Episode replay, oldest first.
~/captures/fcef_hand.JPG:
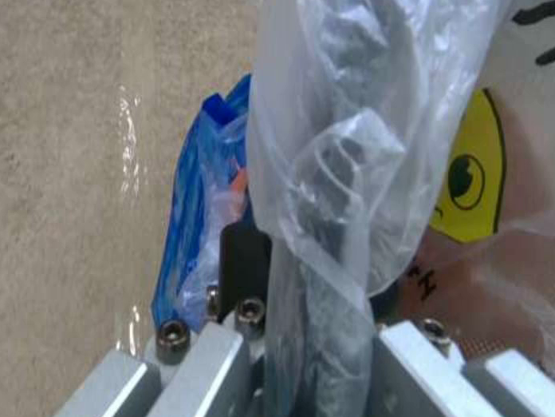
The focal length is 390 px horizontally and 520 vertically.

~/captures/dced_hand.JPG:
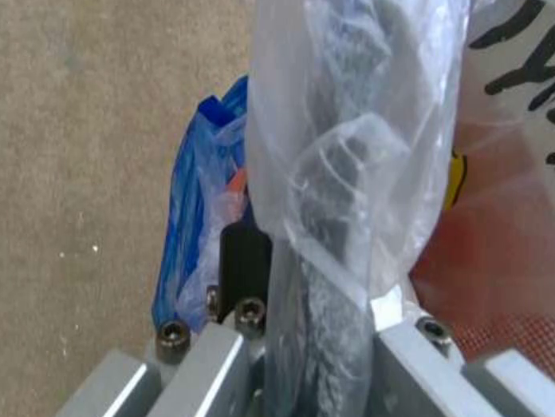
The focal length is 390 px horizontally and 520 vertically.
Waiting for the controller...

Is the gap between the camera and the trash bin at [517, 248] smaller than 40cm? yes
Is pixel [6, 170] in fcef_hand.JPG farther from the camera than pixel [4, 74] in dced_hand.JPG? no
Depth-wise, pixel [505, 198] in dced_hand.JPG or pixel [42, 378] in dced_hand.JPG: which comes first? pixel [505, 198] in dced_hand.JPG
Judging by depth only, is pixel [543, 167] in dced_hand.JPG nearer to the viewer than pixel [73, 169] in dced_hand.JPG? yes
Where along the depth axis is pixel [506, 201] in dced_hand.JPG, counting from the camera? 24.5cm
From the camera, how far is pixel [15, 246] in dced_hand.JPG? 42.2cm
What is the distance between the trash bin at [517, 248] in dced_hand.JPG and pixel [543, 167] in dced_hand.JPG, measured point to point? 4.7cm
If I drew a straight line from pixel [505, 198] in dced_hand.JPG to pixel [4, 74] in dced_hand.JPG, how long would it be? 57.0cm
